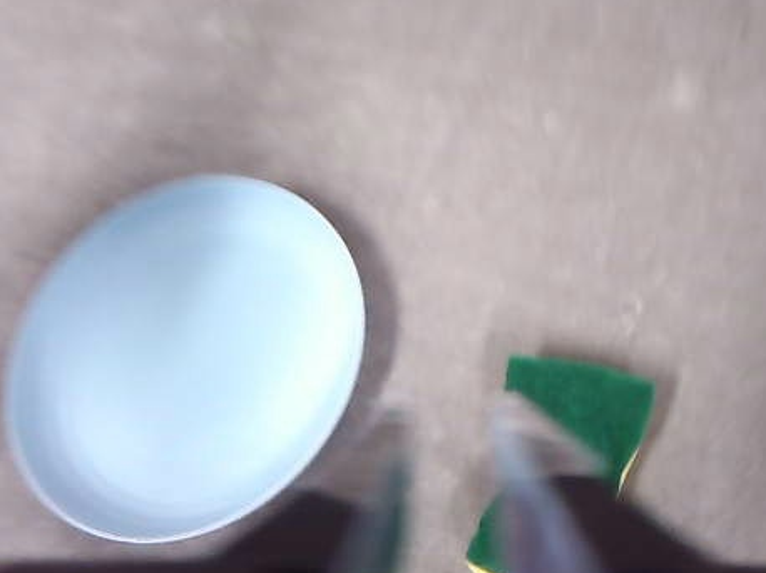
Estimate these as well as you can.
Q1. In this image, is the plate located at [183, 349] narrower than 0.1 m? Answer yes or no.
A1. no

Q2. Depth comparison between the sponge located at [586, 401] and the plate located at [183, 349]: which is farther?
A2. the plate

